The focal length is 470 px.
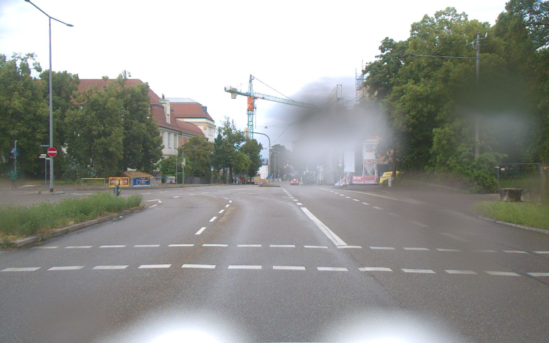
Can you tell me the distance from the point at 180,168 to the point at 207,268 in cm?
6145

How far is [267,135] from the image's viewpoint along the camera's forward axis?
54.2 m

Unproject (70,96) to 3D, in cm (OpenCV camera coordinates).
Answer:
(-2523, -887, 5852)

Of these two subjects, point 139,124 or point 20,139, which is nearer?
point 20,139

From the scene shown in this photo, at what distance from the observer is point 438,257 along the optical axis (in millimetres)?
8790

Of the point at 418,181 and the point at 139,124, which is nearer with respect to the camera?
the point at 418,181

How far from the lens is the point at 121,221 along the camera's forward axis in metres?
15.2

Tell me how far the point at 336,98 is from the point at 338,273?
70160mm

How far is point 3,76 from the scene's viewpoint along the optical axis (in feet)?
168

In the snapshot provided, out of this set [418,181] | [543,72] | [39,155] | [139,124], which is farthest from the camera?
[139,124]

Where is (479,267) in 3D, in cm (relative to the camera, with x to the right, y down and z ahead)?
(342, 152, 782)

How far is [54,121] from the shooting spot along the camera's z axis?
51.5 m

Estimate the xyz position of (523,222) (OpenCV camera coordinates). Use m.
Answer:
(7.77, 1.50, 14.61)

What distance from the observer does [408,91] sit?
3749cm

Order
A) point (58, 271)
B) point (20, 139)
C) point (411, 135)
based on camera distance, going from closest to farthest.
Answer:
point (58, 271), point (411, 135), point (20, 139)

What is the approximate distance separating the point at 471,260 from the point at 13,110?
164 feet

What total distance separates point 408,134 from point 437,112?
3.11m

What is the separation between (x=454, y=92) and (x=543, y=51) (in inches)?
770

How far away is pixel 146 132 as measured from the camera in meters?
57.6

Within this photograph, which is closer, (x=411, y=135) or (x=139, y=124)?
(x=411, y=135)

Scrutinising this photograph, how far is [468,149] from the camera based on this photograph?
3391 cm

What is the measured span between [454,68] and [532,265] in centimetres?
3367

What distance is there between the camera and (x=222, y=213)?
1688 centimetres
